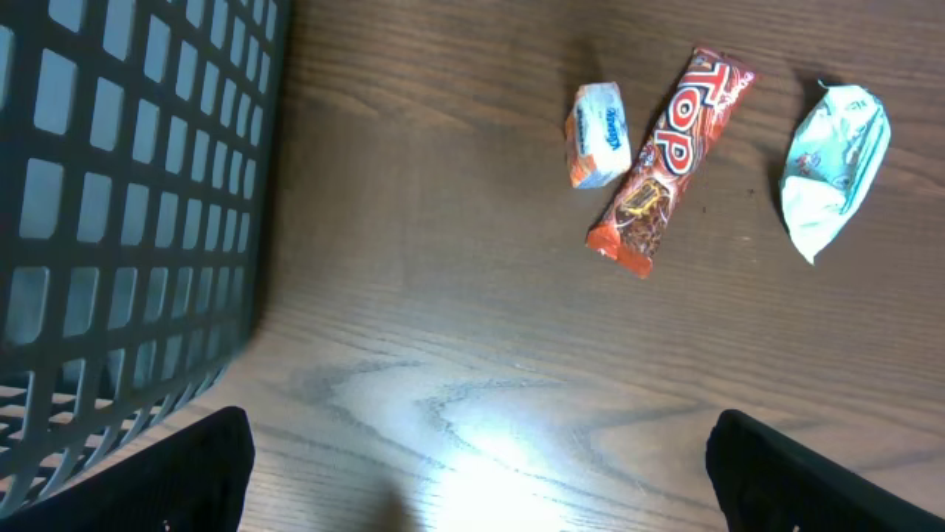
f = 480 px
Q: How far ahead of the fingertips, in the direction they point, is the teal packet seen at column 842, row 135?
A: 25.4 centimetres
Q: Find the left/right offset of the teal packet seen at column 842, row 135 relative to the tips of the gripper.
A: right: 24.5 centimetres
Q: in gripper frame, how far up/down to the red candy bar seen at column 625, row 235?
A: down: 5.7 centimetres
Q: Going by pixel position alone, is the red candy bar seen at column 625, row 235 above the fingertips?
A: yes
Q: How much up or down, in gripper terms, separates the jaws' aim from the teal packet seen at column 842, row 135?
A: up: 1.2 centimetres
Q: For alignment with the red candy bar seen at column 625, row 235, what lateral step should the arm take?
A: right: 10.5 centimetres
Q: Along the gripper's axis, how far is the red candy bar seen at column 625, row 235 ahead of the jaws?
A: 24.4 centimetres
